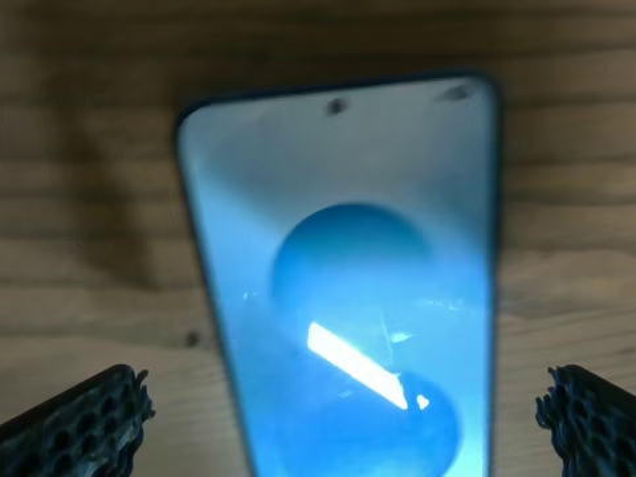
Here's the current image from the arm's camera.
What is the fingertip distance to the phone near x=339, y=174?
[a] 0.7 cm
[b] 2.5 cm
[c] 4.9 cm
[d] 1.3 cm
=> c
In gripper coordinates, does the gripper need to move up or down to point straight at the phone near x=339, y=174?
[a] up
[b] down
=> a
